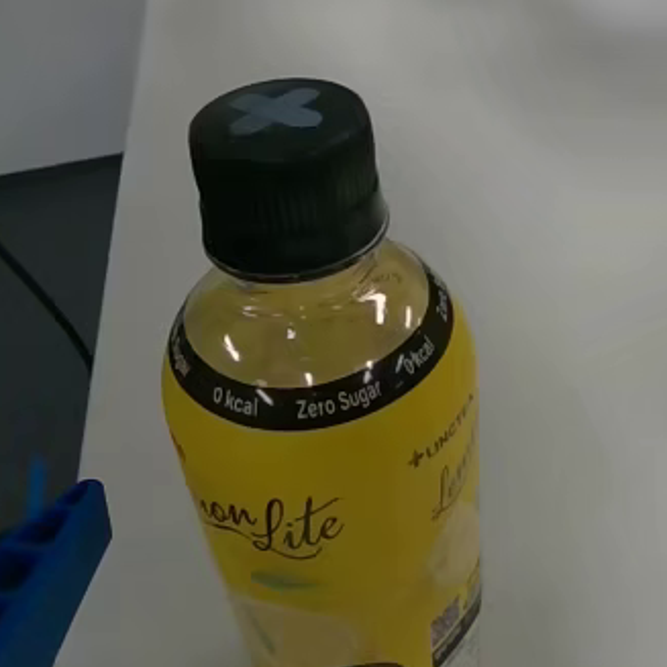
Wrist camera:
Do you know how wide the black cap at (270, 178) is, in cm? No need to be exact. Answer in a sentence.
In reality, the black cap at (270, 178) is 3 cm wide.
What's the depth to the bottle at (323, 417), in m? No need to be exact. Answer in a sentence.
The bottle at (323, 417) has a depth from the camera of 0.13 m.
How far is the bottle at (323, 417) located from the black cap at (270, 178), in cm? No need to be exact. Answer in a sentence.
A string stretched from the bottle at (323, 417) to the black cap at (270, 178) would measure 4 cm.
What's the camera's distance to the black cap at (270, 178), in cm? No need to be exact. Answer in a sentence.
The black cap at (270, 178) lies at roughly 12 cm from the camera.
